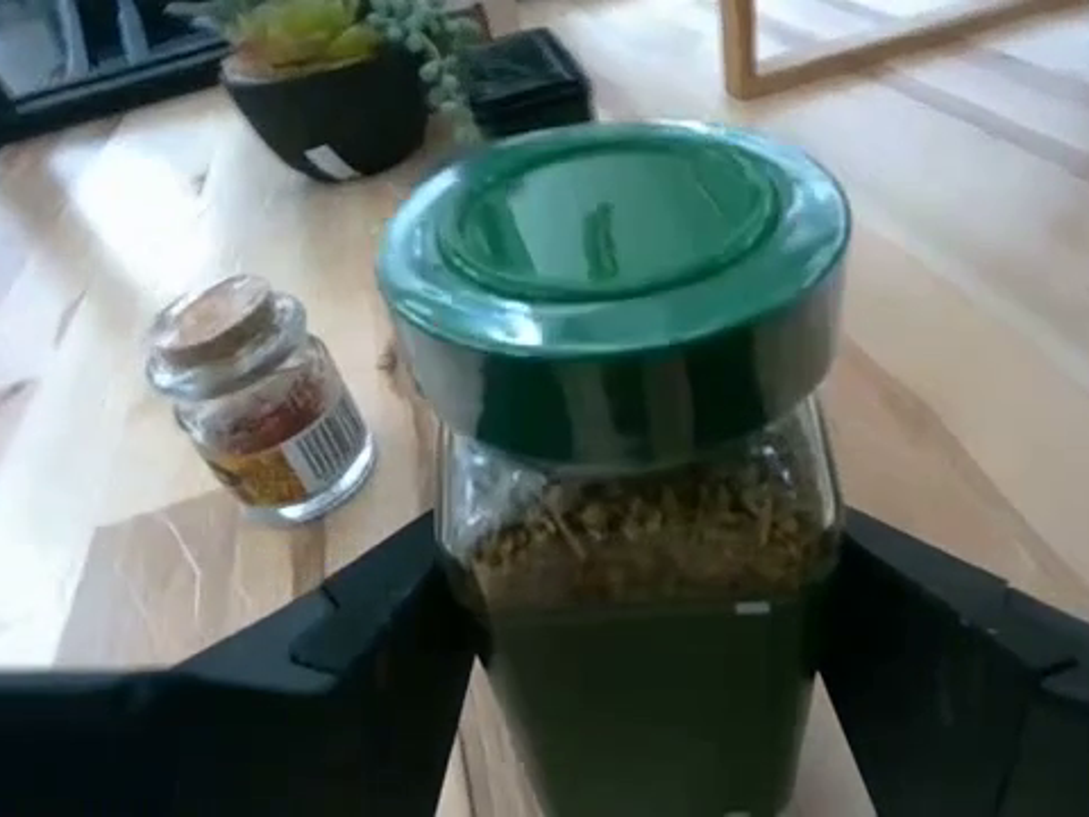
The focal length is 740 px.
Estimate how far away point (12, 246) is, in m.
0.39
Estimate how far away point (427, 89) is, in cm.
35.5
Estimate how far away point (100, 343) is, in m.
0.29
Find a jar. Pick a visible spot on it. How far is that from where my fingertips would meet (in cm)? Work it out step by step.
Where the fingertips would meet: at (649, 534), depth ≈ 10.9 cm
Jar: at (248, 375), depth ≈ 16.9 cm
Ahead = object depth − fingertip depth = 16.9 − 10.9 = 6.0 cm
Right of the fingertips ≈ -8.6 cm
Down from the fingertips ≈ -2.6 cm
Total distance = √(ahead² + right² + down²) = √(6.0² + (-8.6)² + (-2.6)²) = 10.8 cm
